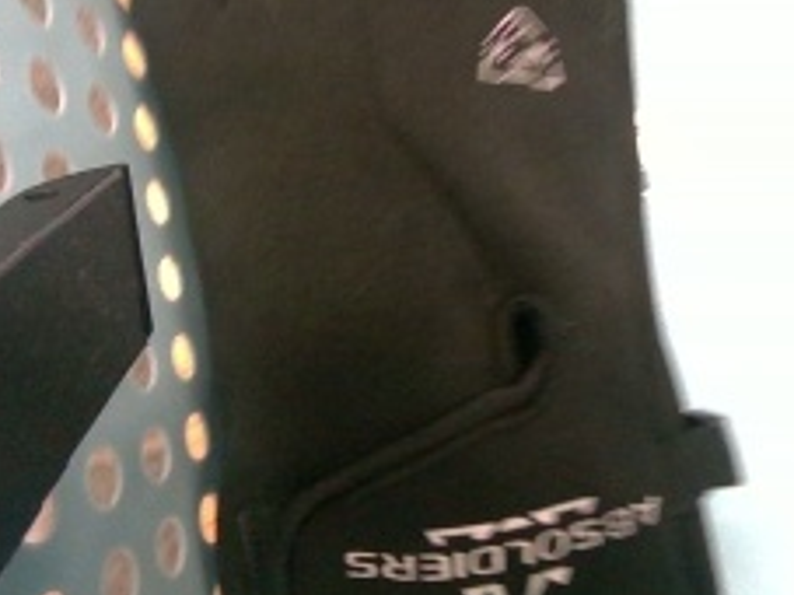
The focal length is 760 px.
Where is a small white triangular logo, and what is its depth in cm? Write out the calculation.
Pixel: (519, 61)
Opposite edges: (484, 42), (561, 52)
Span in the image = √((561 - 484)² + (52 - 42)²) = 78 px
Actual span ≈ 1.3 cm
Distance = focal length · actual span / span in the image = 760 · 1.3 / 78 = 12.7 cm
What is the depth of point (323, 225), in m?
0.123
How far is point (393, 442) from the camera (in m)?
0.120
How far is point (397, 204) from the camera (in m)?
0.120
